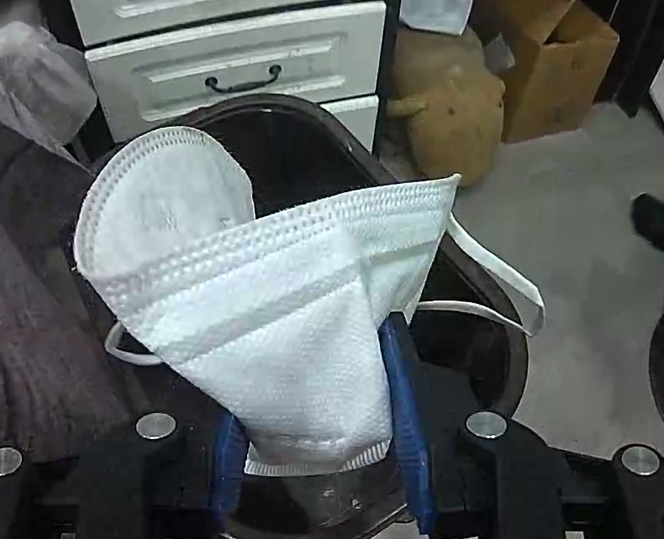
Give the depth of pixel <249, 133> relative to the camera. Approximately 38.8 cm
Could you check if pixel <152, 326> is closer to the camera than 6 cm? Write 1 for yes and 0 for no. 0
Where along the depth axis is pixel <628, 390>, counting from the camera? Approximately 80.2 cm
How far is pixel <249, 133> from pixel <152, 326>? Approximately 32.8 cm
Work out how far pixel <519, 37> is from pixel <645, 248>. Approximately 52.4 cm
Less than 8 cm between the lens and pixel <384, 360>? Write 1 for yes and 0 for no. 0
